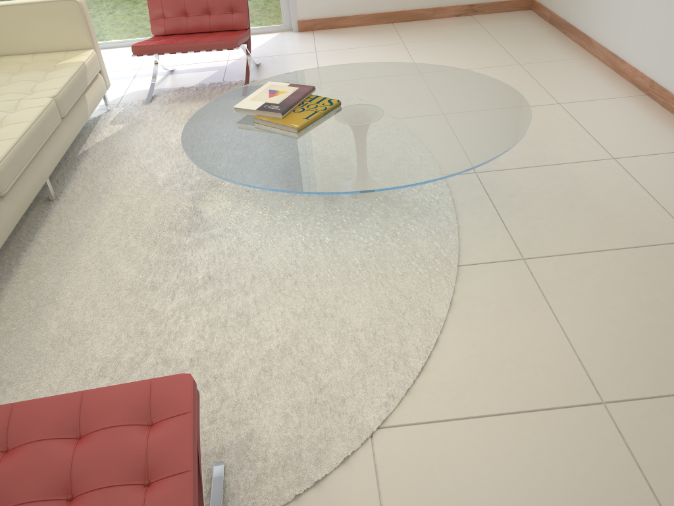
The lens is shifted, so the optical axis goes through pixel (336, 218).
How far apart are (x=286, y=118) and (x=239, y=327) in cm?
95

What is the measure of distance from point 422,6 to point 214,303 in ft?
12.4

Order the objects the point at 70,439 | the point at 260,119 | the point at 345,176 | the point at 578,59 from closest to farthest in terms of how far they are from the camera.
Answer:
1. the point at 70,439
2. the point at 345,176
3. the point at 260,119
4. the point at 578,59

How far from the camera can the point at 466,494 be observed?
1.53m

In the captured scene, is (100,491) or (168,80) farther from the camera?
(168,80)

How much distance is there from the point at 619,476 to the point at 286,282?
4.21ft

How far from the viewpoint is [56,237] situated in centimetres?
267

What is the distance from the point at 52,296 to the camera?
232 cm

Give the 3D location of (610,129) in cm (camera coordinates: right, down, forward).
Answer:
(149, -48, 316)

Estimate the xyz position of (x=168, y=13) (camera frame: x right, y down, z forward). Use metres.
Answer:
(-1.18, -1.43, 4.08)

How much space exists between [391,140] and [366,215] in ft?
1.36

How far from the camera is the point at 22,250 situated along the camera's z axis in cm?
260

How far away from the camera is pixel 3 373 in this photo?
78.7 inches

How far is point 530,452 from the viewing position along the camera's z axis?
5.30 ft

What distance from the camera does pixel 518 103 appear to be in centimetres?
256

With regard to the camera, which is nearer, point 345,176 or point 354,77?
point 345,176

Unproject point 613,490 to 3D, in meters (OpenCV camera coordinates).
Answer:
(0.72, 0.70, 1.51)

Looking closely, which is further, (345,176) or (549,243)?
(549,243)

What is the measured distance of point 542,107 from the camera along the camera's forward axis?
3.46m

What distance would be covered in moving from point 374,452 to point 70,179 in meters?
2.30

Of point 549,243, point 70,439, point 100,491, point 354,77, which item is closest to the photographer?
point 100,491

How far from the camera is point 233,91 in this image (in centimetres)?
294

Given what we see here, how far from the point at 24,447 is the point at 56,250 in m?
1.44
